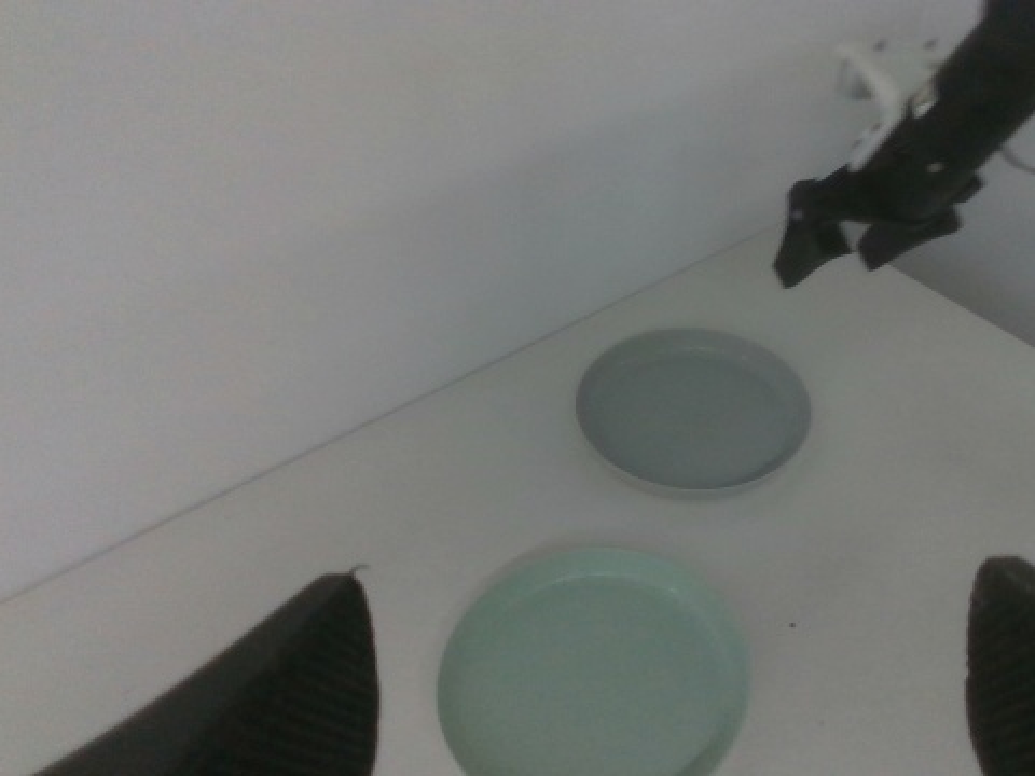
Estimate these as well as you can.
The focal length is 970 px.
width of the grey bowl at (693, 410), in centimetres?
18.2 centimetres
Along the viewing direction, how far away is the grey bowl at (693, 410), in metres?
0.772 metres
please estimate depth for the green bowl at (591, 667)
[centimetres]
60.9 centimetres
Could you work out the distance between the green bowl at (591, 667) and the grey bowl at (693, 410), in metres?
0.237 metres
